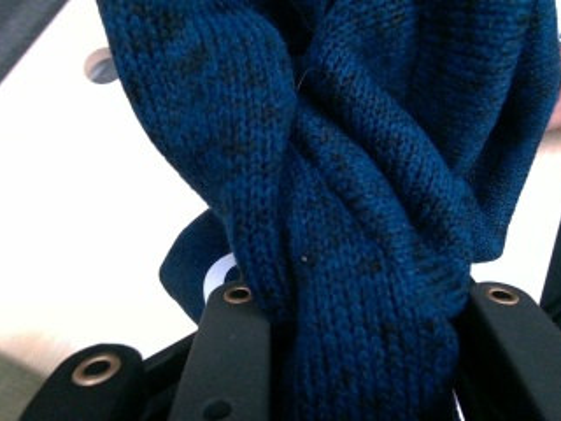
> Does the blue knit at pixel x=355, y=176 lie beyond 5 inches of the camera?
(A) No (B) Yes
(A) No
> Does the surface at x=547, y=83 lie beyond 6.4 inches of the camera?
(A) Yes (B) No
(B) No
> Does the surface at x=134, y=209 lie beyond 30 inches of the camera?
(A) Yes (B) No
(B) No
